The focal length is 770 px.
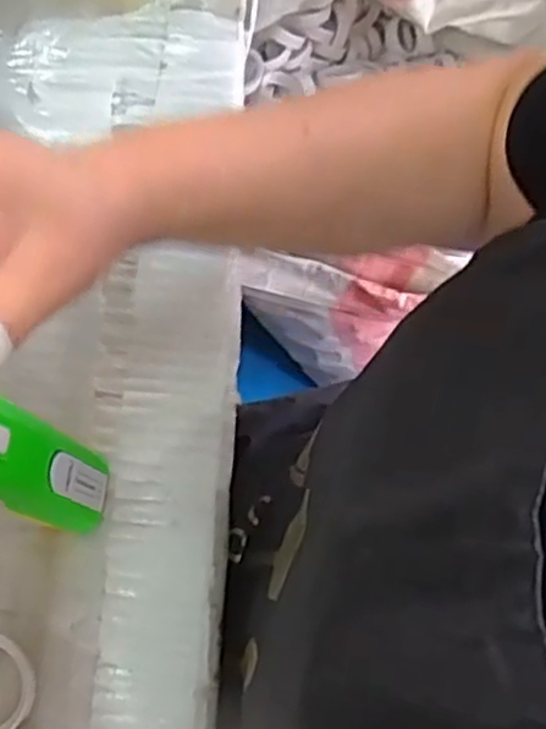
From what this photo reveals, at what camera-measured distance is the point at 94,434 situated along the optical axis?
39.1 centimetres

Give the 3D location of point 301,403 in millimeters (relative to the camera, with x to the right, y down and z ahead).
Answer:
(17, 32, 588)

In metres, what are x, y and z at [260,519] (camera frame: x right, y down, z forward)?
(-0.009, 0.091, 0.448)

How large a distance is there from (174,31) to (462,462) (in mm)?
363

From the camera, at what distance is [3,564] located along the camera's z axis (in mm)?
363

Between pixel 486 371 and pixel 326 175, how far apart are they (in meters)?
0.136

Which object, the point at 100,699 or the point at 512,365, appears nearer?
the point at 512,365

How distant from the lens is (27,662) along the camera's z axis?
349 millimetres

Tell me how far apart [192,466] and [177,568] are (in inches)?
2.05

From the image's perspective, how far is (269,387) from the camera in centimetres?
113.3

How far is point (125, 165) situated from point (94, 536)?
0.184 metres

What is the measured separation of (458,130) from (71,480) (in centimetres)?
22.3

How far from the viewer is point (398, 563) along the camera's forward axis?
0.226 m

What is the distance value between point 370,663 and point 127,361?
230 millimetres

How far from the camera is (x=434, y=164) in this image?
0.357m

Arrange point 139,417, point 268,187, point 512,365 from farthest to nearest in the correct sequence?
point 139,417, point 268,187, point 512,365

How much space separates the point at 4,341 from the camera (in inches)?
9.17

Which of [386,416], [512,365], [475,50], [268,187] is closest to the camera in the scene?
[512,365]

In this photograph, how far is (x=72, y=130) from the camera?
18.19 inches

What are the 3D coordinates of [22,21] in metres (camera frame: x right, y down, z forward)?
(-0.156, -0.208, 0.477)

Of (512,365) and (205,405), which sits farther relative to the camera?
(205,405)

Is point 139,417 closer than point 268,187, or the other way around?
point 268,187

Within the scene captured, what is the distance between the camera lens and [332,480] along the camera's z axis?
0.299 meters
